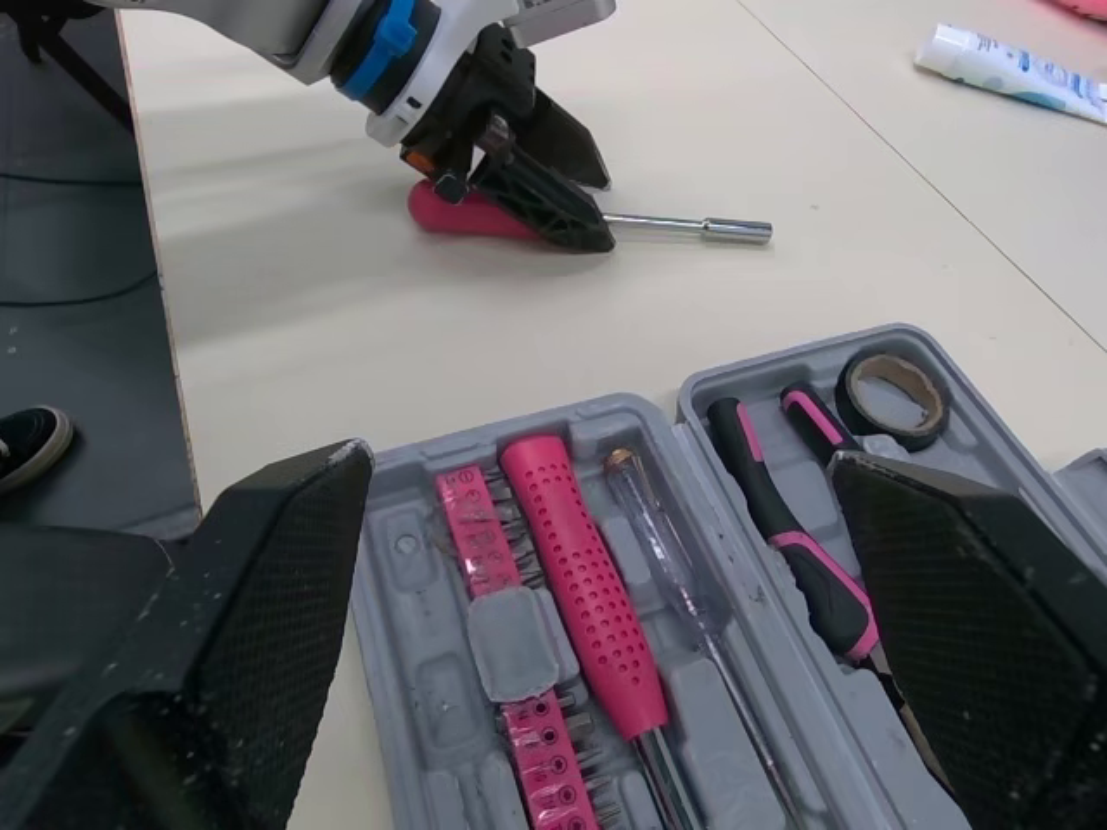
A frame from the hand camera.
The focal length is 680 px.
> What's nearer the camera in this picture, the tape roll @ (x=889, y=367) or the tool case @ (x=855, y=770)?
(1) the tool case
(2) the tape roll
1
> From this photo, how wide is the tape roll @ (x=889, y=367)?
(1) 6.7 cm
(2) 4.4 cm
2
